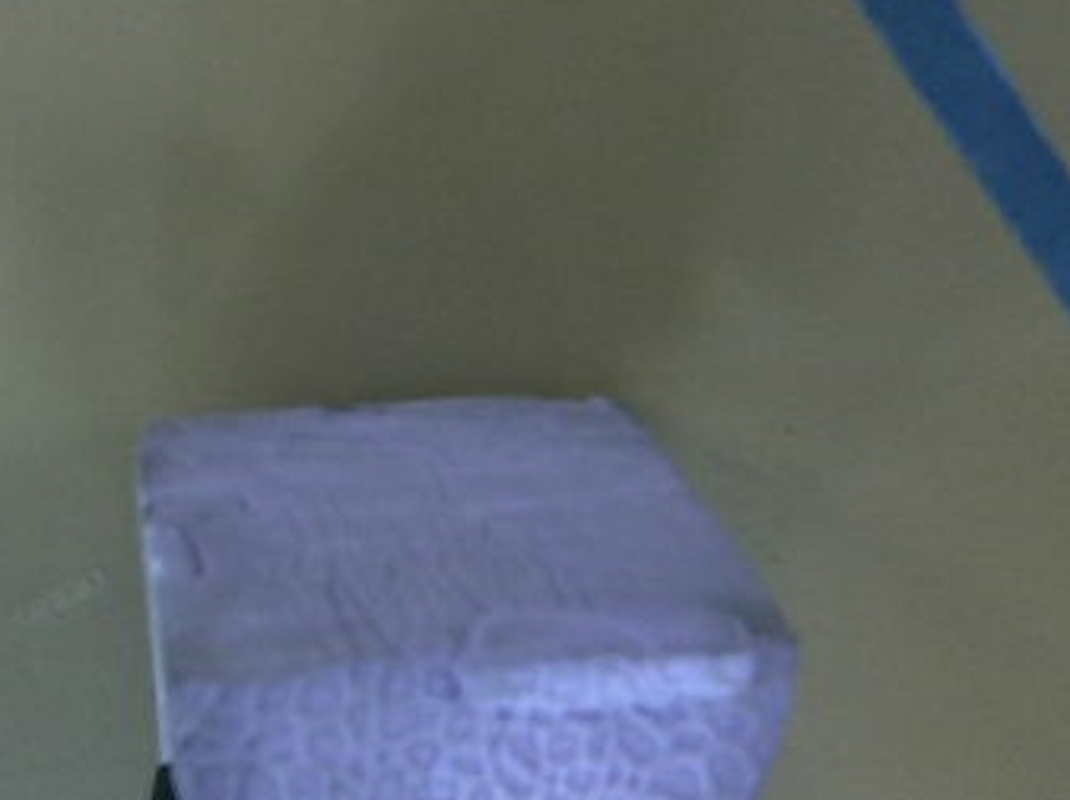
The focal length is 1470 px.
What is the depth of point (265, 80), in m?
0.177
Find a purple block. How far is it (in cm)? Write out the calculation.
Location: (481, 671)
Edge pixels: (163, 738), (776, 738)
Size in pixels = 776 - 163 = 613 px
Actual size ~ 5.4 cm
Depth = focal length * actual size / size in pixels = 1470 * 5.4 / 613 = 12.9 cm
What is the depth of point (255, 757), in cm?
12.4
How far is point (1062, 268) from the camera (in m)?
0.190
